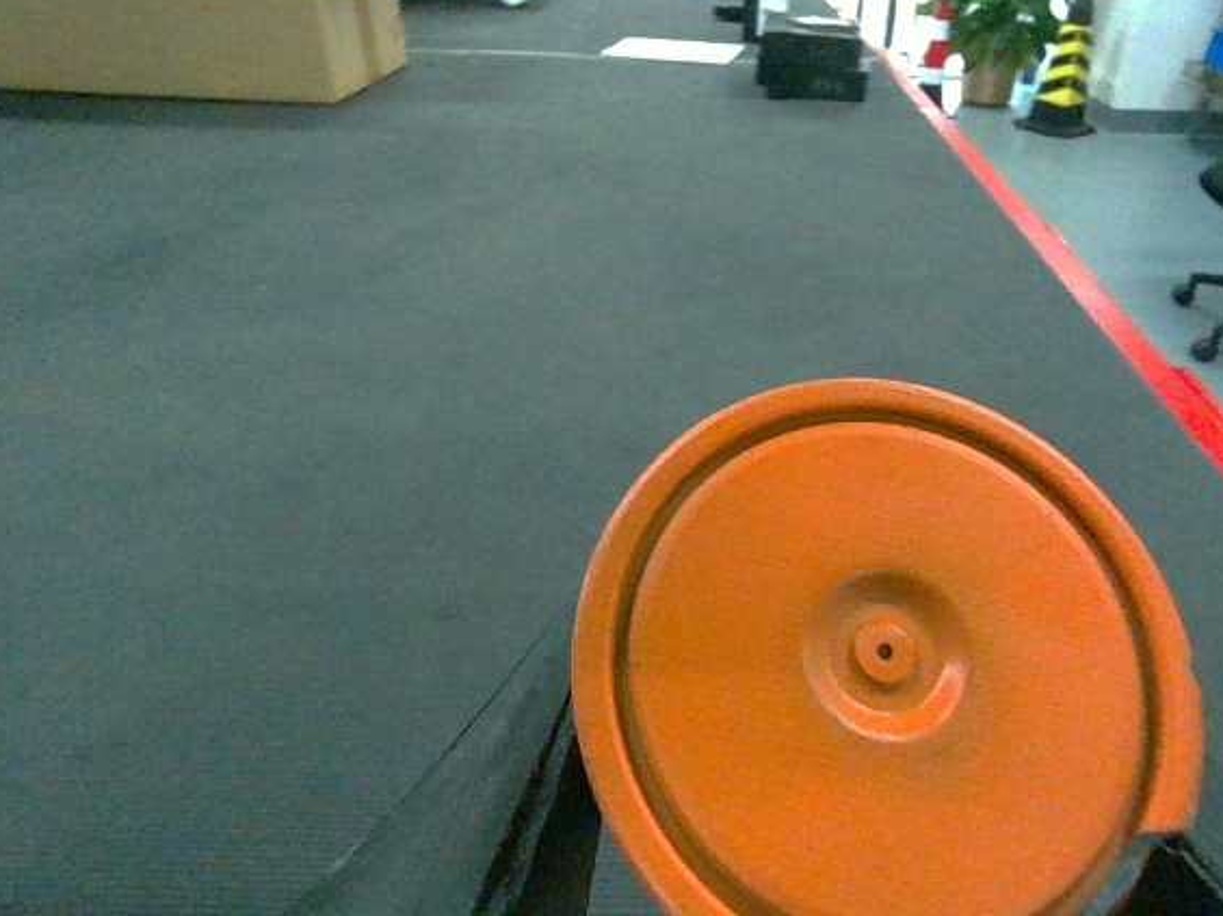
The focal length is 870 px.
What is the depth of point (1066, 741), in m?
0.07
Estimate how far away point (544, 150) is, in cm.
96.5
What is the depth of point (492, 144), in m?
0.98
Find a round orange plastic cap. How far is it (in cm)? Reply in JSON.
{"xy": [882, 665], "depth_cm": 6.7}
